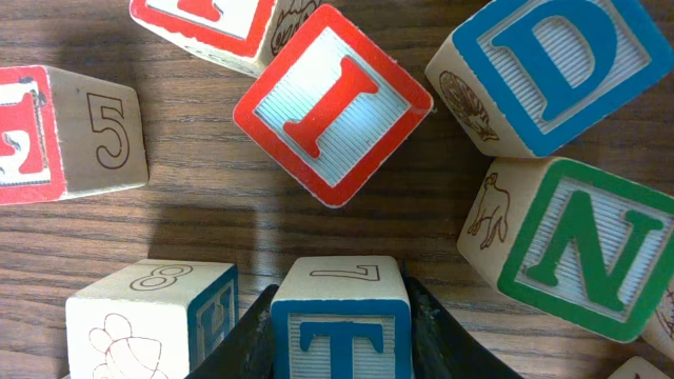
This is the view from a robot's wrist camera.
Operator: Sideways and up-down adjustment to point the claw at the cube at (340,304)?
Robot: Shift 0.2 cm to the right and 1.8 cm up.
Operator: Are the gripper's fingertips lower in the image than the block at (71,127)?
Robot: Yes.
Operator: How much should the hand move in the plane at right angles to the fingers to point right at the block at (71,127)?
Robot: Roughly 6.1 cm to the left and 5.1 cm up.
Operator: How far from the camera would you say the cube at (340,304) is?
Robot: Depth: 7.3 cm.
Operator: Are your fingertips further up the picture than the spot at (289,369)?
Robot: Yes.
